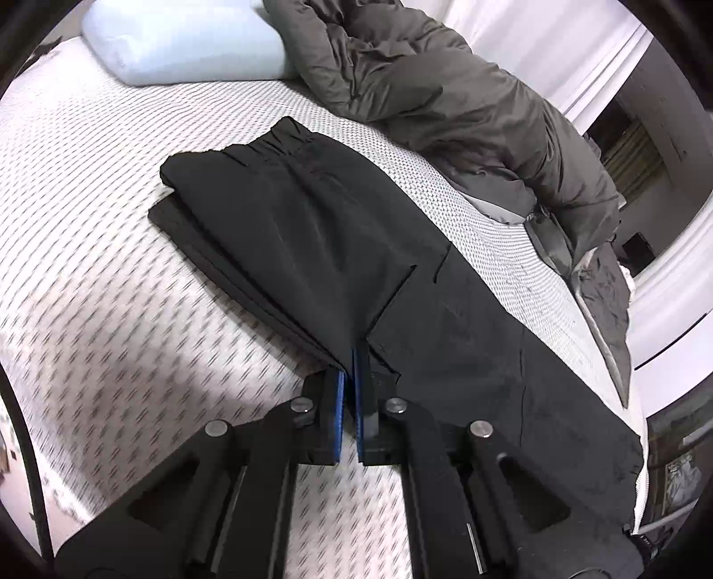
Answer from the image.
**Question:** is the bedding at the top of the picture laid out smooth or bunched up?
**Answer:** it's bunched up in a crumpled heap.

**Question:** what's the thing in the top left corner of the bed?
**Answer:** it looks like a pale blue pillow.

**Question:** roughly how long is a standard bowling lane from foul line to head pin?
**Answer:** about 18 metres (60 feet)

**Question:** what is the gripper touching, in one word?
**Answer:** pants

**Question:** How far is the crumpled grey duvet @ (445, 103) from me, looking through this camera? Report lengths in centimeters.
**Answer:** 40.3 cm

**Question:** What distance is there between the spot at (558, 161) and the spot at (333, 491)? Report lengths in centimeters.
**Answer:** 79.1 cm

